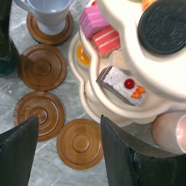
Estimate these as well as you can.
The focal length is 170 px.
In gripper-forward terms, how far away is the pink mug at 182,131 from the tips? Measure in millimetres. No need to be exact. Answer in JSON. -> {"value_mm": 105}
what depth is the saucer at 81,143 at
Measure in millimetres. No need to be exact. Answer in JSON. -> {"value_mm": 361}
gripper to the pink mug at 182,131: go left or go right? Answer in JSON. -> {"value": "right"}
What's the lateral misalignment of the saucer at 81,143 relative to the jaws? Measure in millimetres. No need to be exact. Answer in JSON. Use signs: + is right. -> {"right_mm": 18}
